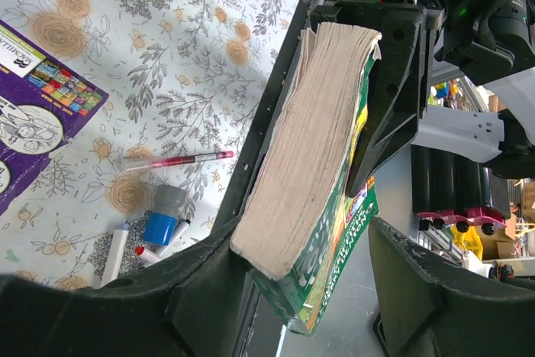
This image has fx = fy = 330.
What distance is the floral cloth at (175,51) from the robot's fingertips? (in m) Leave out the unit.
0.369
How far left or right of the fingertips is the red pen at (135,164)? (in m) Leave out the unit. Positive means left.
0.193
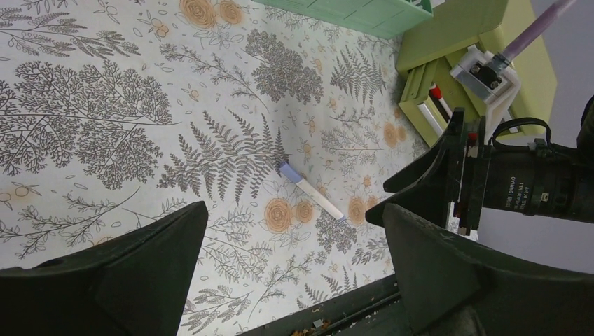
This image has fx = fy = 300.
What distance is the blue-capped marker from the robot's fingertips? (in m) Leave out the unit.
0.213
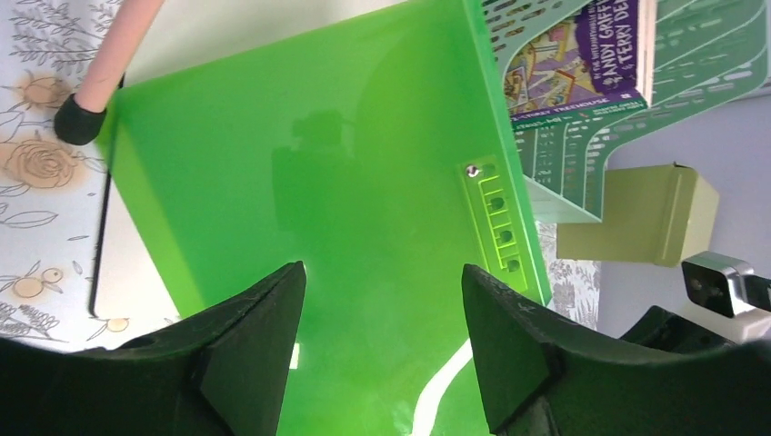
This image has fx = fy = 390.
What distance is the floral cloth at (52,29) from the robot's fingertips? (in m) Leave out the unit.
0.231
